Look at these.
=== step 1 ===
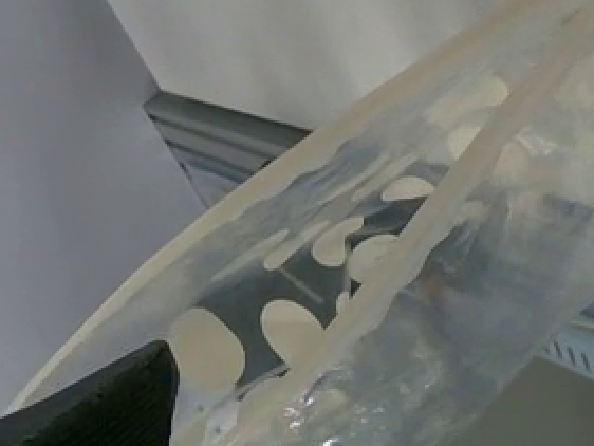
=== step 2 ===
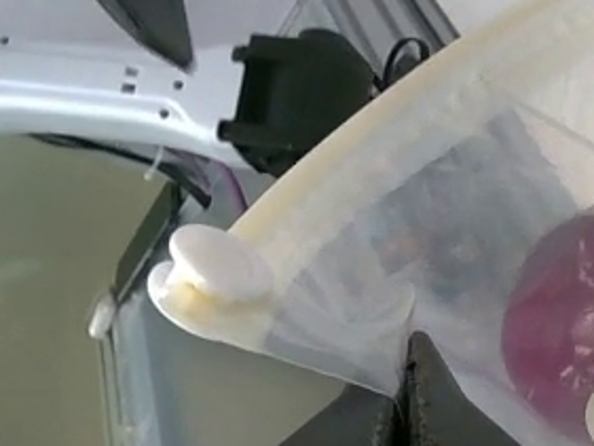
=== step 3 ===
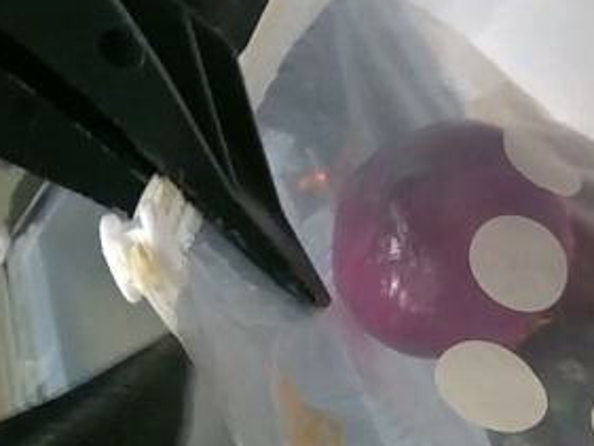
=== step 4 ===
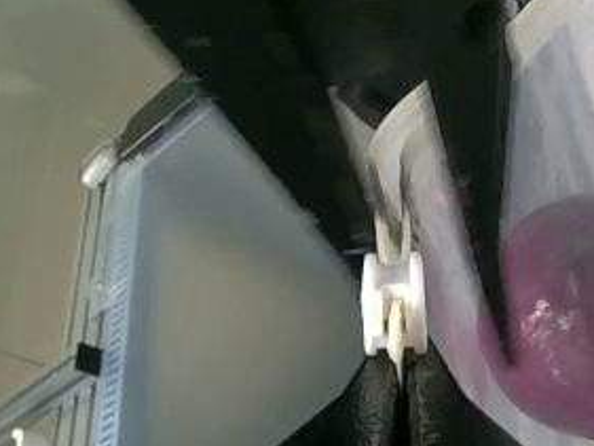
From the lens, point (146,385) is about 72.9 centimetres away.
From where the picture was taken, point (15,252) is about 158.9 centimetres away.
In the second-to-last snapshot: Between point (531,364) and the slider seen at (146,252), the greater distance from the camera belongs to point (531,364).
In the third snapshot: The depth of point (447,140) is 24.6 centimetres.
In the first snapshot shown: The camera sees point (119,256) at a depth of 83.4 centimetres.
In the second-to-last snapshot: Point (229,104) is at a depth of 22.3 centimetres.
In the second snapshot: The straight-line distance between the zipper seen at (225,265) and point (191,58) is 6.0 centimetres.
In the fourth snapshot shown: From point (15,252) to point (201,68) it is 151.6 centimetres.
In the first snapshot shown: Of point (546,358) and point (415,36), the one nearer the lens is point (415,36).
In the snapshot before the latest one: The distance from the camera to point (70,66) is 17.8 centimetres.
